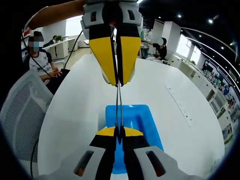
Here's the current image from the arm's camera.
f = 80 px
> Tell me the distance from the camera to point (143, 41). (in mm)
1582 mm.
> What distance separates point (127, 52) from point (143, 41)? (in mm)
2001 mm.
> Measure how far point (78, 50) and point (110, 88) are from each other. (in mm)
4474 mm.
